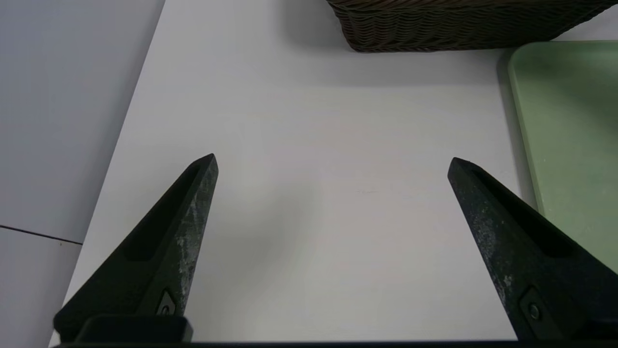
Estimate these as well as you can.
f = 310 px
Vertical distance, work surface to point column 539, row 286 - 8 inches
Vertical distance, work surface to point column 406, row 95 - 0 inches
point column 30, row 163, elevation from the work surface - 3 inches
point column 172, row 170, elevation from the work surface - 0 inches
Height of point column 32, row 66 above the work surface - 4 inches
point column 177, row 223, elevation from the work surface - 8 inches
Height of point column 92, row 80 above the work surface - 2 inches
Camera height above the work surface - 11 inches
